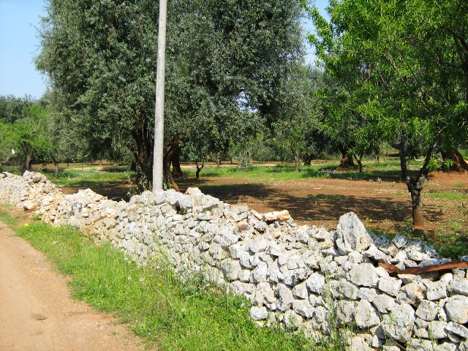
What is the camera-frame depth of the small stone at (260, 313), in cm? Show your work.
Opposite edges: (249, 313), (268, 313)
Actual size across the view ~ 21.7 cm
Size in the image = 268 - 249 = 19 px
Focal length ~ 410 px
Distance from the camera = focal length * actual size / size in the image = 410 * 21.7 / 19 = 468.3 cm
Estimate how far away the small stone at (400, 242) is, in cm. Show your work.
Opposite edges: (395, 245), (405, 236)
Actual size across the view ~ 14.7 cm
Size in the image = sqrt((405 - 395)**2 + (245 - 236)**2) = 13 px
Distance from the camera = focal length * actual size / size in the image = 410 * 14.7 / 13 = 463.6 cm
